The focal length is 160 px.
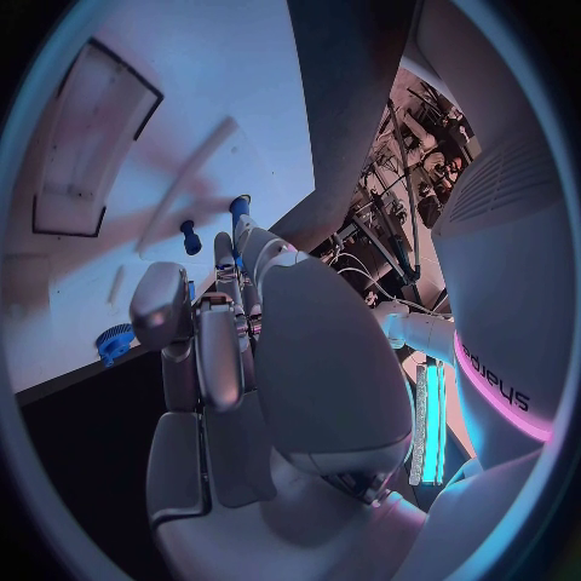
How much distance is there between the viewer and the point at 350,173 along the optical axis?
25.3 cm

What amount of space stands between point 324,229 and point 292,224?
9.42 inches

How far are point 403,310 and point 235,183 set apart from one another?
53.6 cm

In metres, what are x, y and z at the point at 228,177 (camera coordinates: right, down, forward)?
(-0.044, -0.069, 0.109)

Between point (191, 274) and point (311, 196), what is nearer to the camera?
point (191, 274)

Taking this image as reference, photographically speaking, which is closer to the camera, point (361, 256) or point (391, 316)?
point (391, 316)

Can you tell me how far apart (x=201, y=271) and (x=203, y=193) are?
0.122 meters

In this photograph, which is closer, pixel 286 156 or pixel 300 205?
pixel 286 156

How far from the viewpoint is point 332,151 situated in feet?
0.558

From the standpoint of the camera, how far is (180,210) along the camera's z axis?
10.0 cm

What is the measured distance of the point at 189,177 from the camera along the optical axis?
0.280ft

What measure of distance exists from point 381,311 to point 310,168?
0.438 metres

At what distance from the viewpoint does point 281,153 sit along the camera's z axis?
124 millimetres

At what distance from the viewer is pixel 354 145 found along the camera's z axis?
0.181m

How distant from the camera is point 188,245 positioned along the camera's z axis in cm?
11.1

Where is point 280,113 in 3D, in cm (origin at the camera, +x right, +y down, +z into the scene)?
(-0.4, -9.9, 8.9)

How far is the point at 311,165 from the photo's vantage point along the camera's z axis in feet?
0.556
